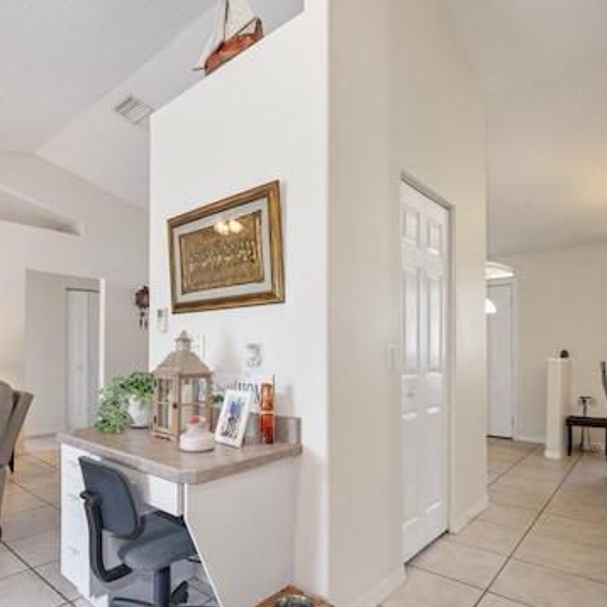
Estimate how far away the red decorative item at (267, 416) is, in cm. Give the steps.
Endpoints: (267, 382), (266, 444)
True span ≈ 27.6 cm
Span in pixels = sqrt((267 - 266)^2 + (444 - 382)^2) = 62 px
Focal length ≈ 430 px
Depth = focal length * true span / span in pixels = 430 * 27.6 / 62 = 191.4 cm
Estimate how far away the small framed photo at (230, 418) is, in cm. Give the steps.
Endpoints: (239, 389), (227, 445)
True span ≈ 25.4 cm
Span in pixels = sqrt((239 - 227)^2 + (445 - 389)^2) = 57 px
Depth = focal length * true span / span in pixels = 430 * 25.4 / 57 = 191.6 cm
